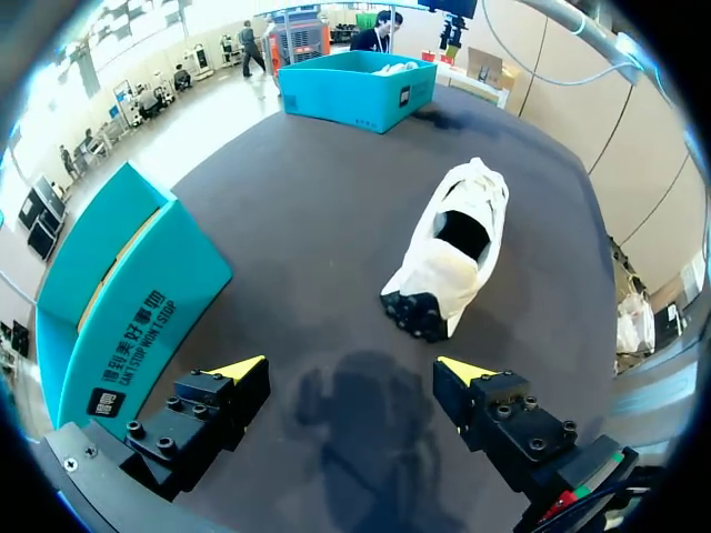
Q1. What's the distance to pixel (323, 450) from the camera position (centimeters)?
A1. About 18.8 cm from the camera.

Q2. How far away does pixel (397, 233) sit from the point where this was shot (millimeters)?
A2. Roughly 314 mm from the viewpoint.

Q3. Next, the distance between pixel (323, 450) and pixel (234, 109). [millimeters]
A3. They're about 3454 mm apart.

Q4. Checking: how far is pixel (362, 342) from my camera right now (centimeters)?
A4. 24.5 cm from the camera.

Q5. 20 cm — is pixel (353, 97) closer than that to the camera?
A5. Nope.

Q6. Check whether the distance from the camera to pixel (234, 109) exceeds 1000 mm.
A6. Yep.

